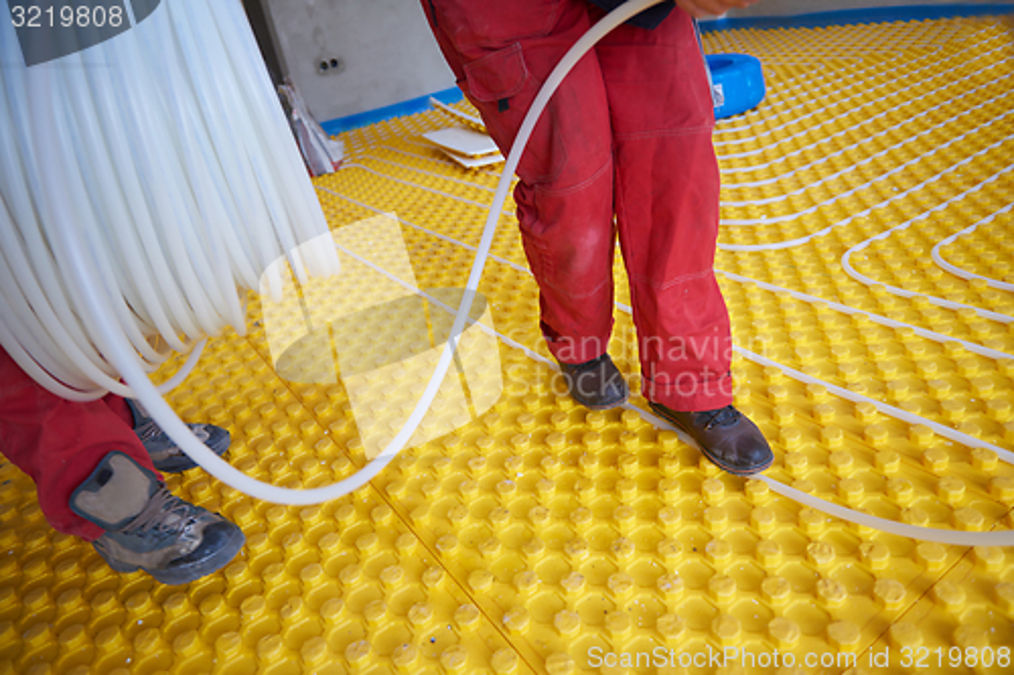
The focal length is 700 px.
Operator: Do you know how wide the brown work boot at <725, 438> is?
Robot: 9.8 centimetres.
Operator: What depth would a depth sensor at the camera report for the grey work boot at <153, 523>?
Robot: 116.4 centimetres.
